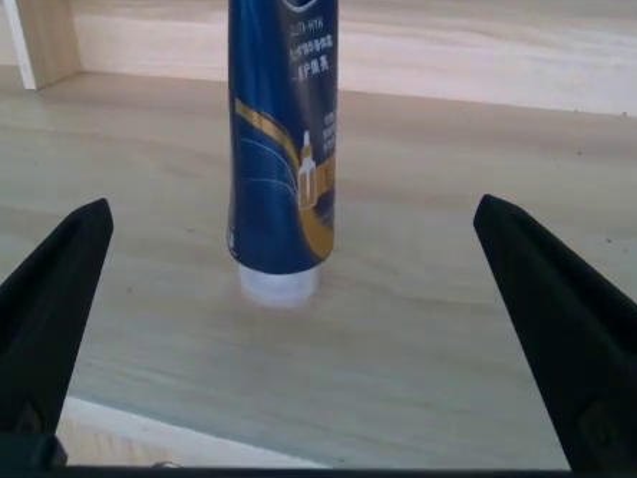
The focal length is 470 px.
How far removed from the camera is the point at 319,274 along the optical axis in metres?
0.29

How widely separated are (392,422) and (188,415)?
88 mm

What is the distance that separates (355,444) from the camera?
198mm

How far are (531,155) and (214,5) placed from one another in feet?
1.30

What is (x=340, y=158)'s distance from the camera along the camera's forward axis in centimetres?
43.1

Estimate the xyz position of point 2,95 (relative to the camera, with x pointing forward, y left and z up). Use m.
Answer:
(0.550, 0.403, 0.184)

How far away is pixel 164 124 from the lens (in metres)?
0.48

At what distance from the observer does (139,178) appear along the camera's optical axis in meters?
0.38

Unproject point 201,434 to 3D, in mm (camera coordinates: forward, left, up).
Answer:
(192, 49, -82)

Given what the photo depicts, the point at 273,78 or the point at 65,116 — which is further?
the point at 65,116

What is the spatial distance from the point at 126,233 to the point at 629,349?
29.3 cm

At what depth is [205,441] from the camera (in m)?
0.19

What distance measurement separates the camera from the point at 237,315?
25.5cm

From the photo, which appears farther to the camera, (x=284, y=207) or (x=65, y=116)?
(x=65, y=116)

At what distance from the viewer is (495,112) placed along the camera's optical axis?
1.776 ft

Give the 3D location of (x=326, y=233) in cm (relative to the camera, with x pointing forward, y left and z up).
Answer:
(24.4, -0.4, 0.3)

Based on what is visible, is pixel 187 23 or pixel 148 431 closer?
pixel 148 431

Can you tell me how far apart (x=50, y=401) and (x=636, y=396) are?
0.09 metres

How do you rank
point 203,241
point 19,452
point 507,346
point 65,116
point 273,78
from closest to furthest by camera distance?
point 19,452, point 273,78, point 507,346, point 203,241, point 65,116

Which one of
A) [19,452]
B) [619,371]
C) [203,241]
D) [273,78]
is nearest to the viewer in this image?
[19,452]

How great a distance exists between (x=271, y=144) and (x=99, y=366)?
0.13 metres

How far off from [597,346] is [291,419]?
14.7cm

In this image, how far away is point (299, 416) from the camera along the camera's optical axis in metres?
0.20
